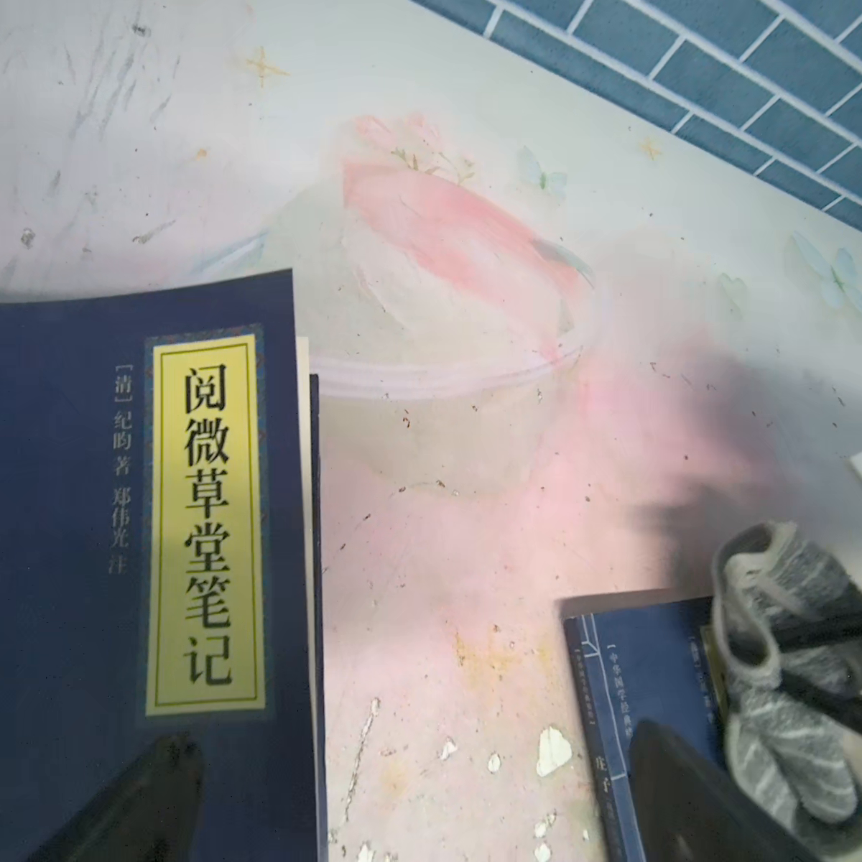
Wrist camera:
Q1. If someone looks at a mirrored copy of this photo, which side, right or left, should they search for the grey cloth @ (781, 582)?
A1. Left.

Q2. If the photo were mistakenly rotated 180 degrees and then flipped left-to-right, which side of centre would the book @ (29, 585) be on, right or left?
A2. Left.

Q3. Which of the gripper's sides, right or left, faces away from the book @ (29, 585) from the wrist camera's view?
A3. Right.

